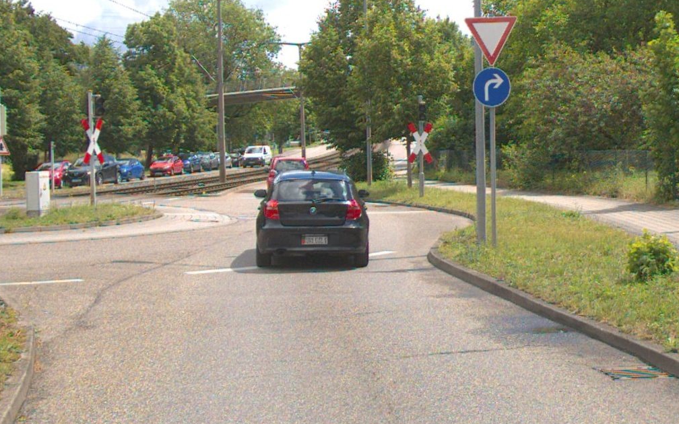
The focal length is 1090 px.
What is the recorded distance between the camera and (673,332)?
8884 millimetres

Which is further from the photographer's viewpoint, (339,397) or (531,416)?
(339,397)

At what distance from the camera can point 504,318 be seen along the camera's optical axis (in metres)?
11.2

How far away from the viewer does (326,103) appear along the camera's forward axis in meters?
48.7

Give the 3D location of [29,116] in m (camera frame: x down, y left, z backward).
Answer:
(-4.96, 16.50, -60.38)

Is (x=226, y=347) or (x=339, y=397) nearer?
(x=339, y=397)

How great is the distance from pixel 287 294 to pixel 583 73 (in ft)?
78.2

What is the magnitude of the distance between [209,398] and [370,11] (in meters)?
41.4

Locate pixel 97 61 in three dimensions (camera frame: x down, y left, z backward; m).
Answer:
(-10.40, 17.43, -80.67)

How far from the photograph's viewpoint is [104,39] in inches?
3175

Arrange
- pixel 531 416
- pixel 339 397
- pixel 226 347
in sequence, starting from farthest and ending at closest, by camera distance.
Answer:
1. pixel 226 347
2. pixel 339 397
3. pixel 531 416

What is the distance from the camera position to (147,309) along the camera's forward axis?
1232cm

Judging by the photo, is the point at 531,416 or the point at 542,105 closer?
the point at 531,416

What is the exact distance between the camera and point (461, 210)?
30184 mm

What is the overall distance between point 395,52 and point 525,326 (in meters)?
28.0

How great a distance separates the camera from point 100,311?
1241cm

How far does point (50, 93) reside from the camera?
231 ft

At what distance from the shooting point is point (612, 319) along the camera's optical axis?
10004 mm

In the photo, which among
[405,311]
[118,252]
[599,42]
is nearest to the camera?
[405,311]

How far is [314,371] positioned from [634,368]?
98.8 inches

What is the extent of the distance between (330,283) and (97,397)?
23.8ft

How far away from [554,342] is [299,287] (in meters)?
5.47

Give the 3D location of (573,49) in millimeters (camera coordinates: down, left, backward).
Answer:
(-6109, -9178, -41968)
